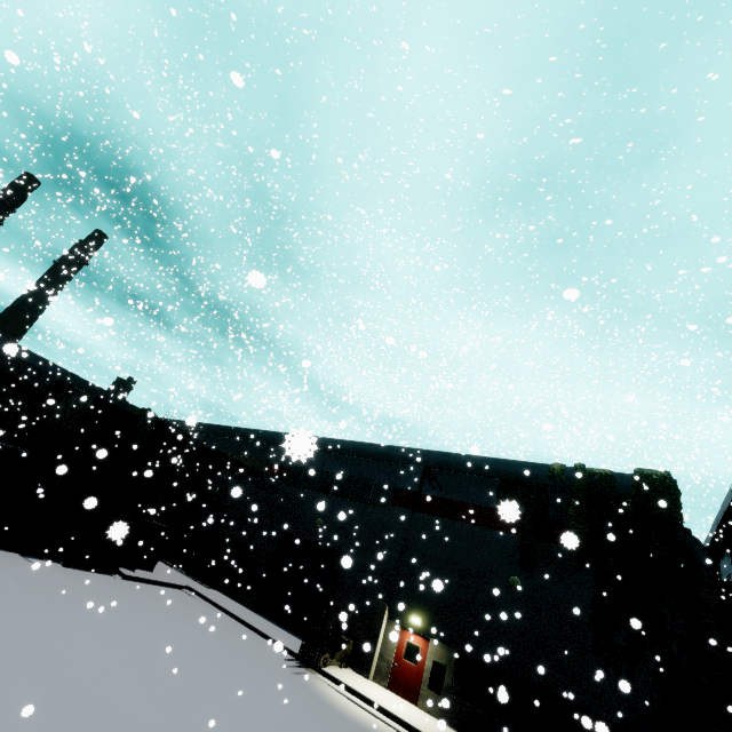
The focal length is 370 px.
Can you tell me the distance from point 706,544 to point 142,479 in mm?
45706

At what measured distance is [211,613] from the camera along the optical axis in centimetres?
1867

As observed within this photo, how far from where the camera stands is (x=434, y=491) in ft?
64.9

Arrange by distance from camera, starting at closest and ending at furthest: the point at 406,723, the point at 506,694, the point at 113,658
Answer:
1. the point at 506,694
2. the point at 113,658
3. the point at 406,723

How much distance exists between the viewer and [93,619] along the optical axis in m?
12.6

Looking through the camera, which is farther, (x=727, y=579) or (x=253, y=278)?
(x=727, y=579)

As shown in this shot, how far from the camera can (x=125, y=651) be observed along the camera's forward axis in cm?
1112

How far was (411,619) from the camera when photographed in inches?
665

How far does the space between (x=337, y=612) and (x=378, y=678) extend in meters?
3.16

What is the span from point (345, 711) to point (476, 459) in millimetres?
11708

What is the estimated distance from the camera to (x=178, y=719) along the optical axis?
8664mm

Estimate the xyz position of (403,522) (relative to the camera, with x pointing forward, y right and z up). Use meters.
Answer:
(19.47, 1.98, -8.30)

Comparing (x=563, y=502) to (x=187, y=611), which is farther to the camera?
(x=187, y=611)

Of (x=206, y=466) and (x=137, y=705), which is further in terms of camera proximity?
(x=206, y=466)

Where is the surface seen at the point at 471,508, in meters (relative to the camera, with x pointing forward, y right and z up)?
(18.28, 5.28, -7.11)

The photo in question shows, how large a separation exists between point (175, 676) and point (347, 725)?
5.59 metres

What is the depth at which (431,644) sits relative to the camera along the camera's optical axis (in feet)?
52.3

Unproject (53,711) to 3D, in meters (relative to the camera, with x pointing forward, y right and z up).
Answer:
(7.38, -6.30, -6.97)

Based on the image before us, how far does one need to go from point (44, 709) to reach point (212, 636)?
913 centimetres

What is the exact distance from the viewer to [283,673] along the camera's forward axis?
14.2m

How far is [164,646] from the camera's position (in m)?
12.5

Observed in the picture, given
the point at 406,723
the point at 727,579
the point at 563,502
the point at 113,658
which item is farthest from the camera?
the point at 727,579

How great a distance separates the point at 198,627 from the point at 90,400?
1517 cm
